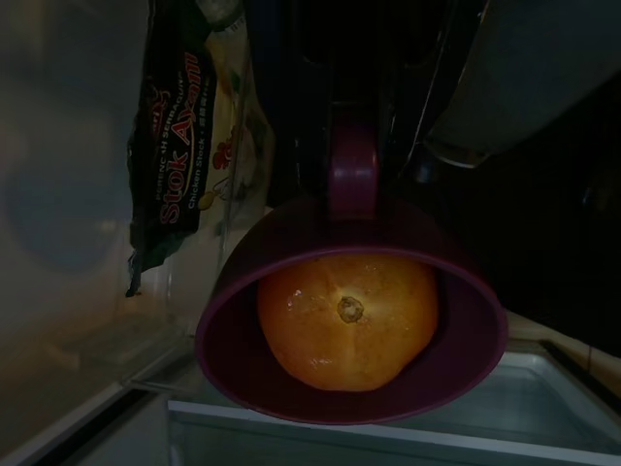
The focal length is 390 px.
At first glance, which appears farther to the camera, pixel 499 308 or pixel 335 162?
pixel 499 308

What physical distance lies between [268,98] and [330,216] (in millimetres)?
33

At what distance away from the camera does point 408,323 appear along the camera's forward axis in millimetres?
116

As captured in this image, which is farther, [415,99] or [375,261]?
[375,261]

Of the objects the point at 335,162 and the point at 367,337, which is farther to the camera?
the point at 367,337

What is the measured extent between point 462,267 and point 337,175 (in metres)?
0.04

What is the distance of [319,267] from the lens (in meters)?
0.10

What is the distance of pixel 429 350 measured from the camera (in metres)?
0.14

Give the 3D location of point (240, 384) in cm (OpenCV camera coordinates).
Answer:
(-2.2, 4.9, 12.3)

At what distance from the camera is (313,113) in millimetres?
70

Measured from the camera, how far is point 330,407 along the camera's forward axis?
0.440 feet

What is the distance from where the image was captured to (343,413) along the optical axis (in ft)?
0.44

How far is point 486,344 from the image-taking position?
0.12m

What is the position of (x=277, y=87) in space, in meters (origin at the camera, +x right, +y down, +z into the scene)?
(-0.005, -0.024, 0.066)

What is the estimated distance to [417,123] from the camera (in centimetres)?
6.9

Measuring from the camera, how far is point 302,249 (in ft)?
0.28

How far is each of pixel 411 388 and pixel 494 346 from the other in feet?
0.11

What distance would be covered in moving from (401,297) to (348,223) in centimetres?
3.6

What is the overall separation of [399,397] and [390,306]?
0.04m

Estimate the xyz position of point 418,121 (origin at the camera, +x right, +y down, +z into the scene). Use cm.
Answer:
(1.9, -1.8, 6.9)
